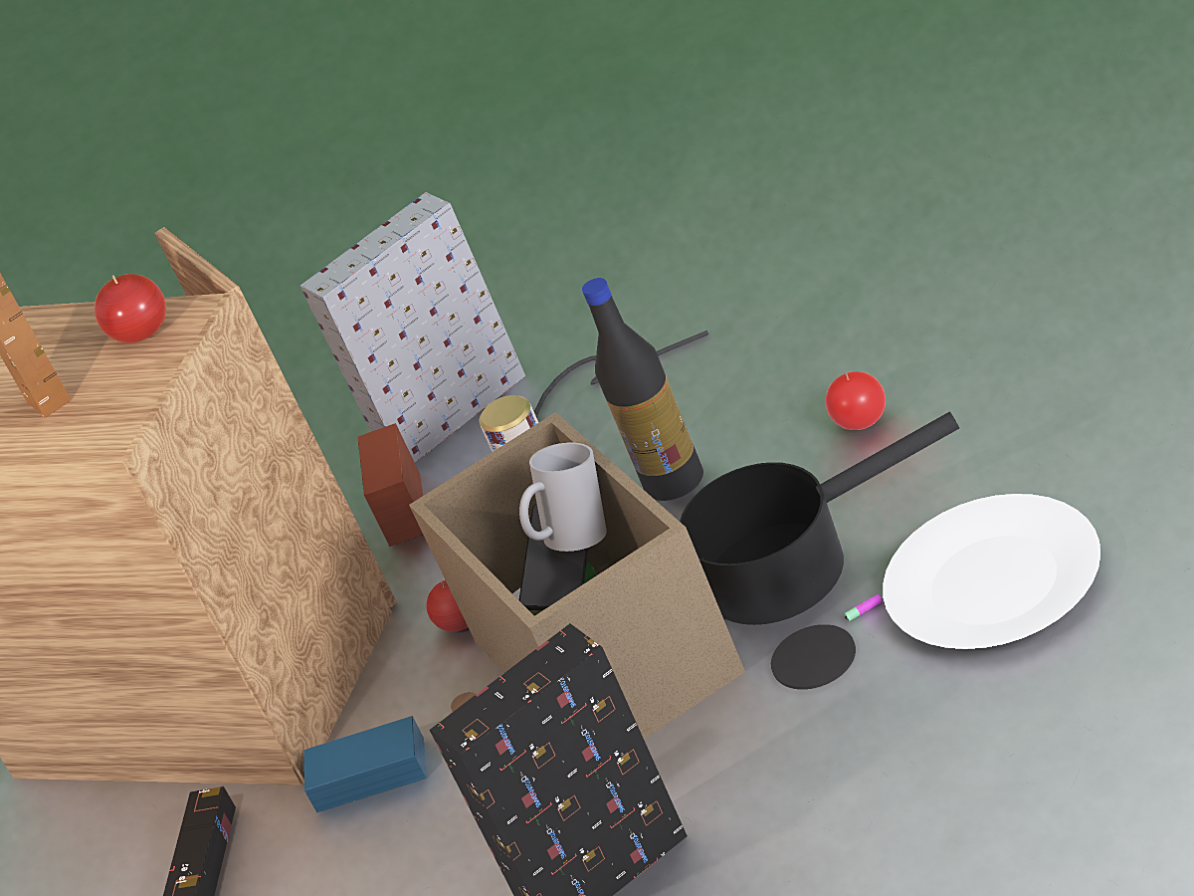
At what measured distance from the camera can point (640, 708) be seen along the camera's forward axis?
10.600ft

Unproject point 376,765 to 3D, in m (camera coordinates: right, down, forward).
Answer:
(-0.245, 0.353, 3.306)

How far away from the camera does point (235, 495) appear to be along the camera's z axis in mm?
3269

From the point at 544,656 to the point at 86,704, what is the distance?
2.288 feet

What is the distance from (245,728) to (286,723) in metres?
0.05

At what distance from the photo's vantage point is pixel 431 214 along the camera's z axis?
12.052 feet

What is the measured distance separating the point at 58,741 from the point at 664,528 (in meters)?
0.80

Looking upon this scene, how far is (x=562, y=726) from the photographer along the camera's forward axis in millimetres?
2959

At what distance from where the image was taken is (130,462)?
10.151ft

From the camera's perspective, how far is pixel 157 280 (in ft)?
14.22

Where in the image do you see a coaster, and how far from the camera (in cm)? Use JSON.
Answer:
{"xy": [813, 656], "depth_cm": 325.9}

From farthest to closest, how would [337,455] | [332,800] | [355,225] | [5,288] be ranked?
[355,225]
[337,455]
[332,800]
[5,288]

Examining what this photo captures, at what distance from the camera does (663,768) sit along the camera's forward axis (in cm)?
320.8

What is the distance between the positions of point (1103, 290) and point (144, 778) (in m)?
1.28

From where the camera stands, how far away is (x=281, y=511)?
3352 millimetres

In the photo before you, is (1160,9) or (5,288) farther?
(1160,9)

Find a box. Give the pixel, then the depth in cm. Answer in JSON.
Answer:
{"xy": [390, 483], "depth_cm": 361.4}

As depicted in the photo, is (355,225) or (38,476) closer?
(38,476)

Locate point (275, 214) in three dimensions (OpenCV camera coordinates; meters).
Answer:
(-0.474, -0.343, 4.369)
